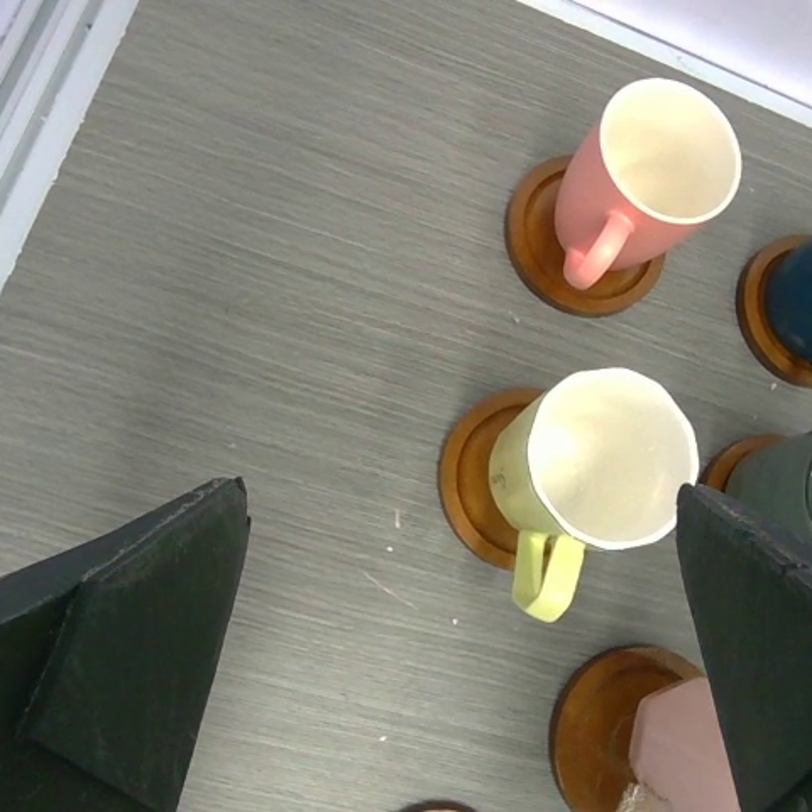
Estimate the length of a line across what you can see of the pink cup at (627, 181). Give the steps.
Physical size ≈ 11.1 cm
Opposite edges: (557, 232), (722, 113)
Apparent size = √((722 − 557)² + (232 − 113)²) = 203 px
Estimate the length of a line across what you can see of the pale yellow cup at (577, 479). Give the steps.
Physical size ≈ 7.7 cm
Opposite edges: (524, 409), (629, 547)
Apparent size = √((629 − 524)² + (547 − 409)²) = 173 px
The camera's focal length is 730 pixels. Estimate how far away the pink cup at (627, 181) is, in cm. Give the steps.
Depth = focal length × physical size ÷ apparent size = 730 × 11.1 ÷ 203 = 39.9 cm
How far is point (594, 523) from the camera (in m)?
0.36
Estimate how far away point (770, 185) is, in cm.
53.2
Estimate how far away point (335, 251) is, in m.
0.45
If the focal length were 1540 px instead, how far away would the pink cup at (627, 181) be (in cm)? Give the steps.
Depth = focal length × physical size ÷ apparent size = 1540 × 11.1 ÷ 203 = 84.2 cm
